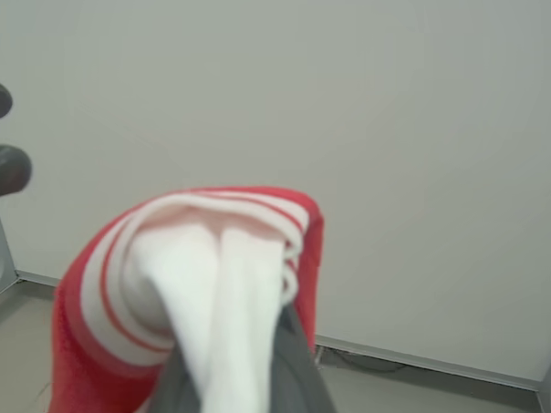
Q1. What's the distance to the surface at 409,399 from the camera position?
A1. Close to 700 millimetres.

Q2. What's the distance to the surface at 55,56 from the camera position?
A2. Close to 613 millimetres.

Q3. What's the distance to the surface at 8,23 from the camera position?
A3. Close to 608 millimetres.

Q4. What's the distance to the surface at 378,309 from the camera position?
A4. Close to 657 millimetres.

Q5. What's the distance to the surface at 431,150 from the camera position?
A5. Close to 545 millimetres.

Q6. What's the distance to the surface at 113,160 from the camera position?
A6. Close to 660 millimetres.

